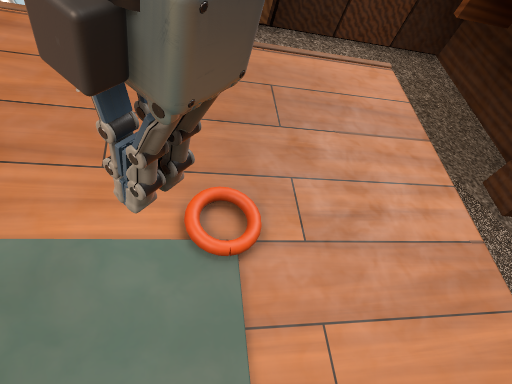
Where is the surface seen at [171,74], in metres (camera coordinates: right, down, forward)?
(-0.032, -0.045, 0.134)

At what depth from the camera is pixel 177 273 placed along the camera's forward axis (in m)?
0.335

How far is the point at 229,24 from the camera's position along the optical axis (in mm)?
135

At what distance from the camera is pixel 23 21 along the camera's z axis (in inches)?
19.40

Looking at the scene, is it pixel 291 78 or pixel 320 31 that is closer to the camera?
pixel 291 78

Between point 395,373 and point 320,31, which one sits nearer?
point 395,373

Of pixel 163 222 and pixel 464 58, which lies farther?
pixel 464 58

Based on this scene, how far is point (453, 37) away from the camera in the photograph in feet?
7.664

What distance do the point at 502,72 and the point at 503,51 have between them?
0.118 metres

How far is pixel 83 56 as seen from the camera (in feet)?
0.412

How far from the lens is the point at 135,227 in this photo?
357mm

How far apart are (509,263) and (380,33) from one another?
5.092ft

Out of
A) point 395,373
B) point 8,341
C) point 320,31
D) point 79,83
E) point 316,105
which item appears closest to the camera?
point 79,83

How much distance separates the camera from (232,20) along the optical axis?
13.5cm

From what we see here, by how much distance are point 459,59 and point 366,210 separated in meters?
2.353

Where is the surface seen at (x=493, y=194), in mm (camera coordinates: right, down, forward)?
(1166, 12, 1727)

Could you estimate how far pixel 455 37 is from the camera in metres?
2.320

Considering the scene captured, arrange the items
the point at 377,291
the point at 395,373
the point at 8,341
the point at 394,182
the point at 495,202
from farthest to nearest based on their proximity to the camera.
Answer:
1. the point at 495,202
2. the point at 394,182
3. the point at 377,291
4. the point at 395,373
5. the point at 8,341

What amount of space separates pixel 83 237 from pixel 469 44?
8.506 ft

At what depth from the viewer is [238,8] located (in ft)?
0.438

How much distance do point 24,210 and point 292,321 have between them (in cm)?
28.0

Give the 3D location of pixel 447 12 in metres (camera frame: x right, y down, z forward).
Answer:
(1.197, -1.122, 2.198)

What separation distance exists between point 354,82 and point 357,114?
8.4 cm
